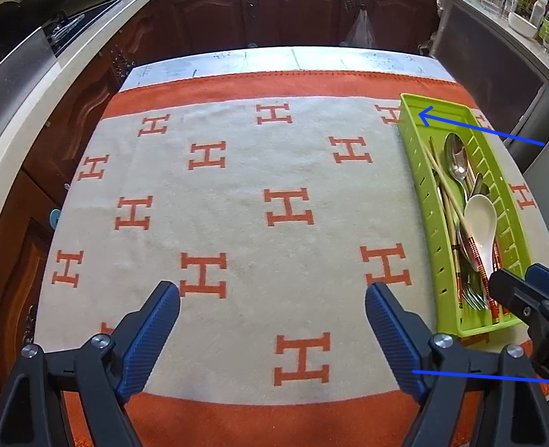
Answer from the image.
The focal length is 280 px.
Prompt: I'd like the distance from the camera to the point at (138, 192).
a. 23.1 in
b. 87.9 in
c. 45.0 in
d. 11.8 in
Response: d

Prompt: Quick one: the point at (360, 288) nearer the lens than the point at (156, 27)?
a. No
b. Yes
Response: b

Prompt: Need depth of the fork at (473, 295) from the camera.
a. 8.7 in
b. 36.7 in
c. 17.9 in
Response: a

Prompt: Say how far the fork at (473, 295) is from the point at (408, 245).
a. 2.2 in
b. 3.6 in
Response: b

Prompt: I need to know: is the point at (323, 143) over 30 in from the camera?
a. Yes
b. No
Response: b

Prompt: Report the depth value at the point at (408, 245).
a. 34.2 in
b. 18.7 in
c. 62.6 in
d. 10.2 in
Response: d

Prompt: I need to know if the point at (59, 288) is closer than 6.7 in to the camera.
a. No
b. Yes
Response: a

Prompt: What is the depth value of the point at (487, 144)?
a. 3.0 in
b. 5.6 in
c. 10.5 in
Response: c

